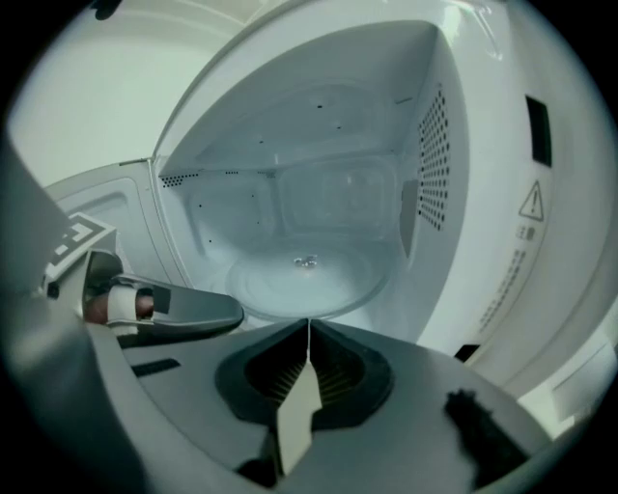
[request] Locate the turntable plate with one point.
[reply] (307, 280)
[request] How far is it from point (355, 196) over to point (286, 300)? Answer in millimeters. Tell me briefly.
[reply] Around 242 millimetres.
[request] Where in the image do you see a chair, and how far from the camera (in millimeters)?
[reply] I can't find the chair in this picture.
